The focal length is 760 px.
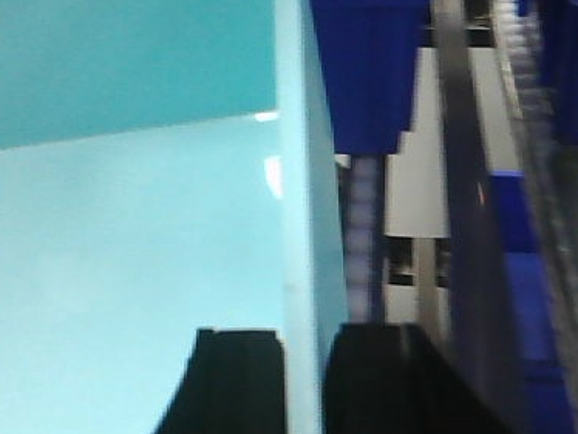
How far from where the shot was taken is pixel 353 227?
28.05 inches

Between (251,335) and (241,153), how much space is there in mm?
143

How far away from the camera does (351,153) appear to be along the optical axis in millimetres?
759

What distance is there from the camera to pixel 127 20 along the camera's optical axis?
24.0 cm

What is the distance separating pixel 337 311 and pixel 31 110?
5.80 inches

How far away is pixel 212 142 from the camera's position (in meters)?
0.25

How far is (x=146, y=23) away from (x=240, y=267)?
0.269 feet

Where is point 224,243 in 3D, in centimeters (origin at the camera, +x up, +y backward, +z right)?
(-0.8, -24.1, -2.0)

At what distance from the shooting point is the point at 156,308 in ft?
0.78

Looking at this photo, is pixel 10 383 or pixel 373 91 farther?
pixel 373 91

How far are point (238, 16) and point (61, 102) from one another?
64mm

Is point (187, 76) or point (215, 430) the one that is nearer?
point (215, 430)

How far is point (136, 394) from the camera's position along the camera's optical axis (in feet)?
0.74

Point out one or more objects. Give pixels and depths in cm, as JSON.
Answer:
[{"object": "roller track", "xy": [566, 210], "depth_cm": 65.5}, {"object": "pale blue bin", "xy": [39, 210], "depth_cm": 24.6}]

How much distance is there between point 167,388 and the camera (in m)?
0.23

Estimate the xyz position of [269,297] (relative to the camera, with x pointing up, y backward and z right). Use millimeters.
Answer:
(-25, -241, -6)

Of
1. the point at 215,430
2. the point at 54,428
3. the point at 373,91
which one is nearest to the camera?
the point at 215,430

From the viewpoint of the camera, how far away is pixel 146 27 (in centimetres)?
24.0
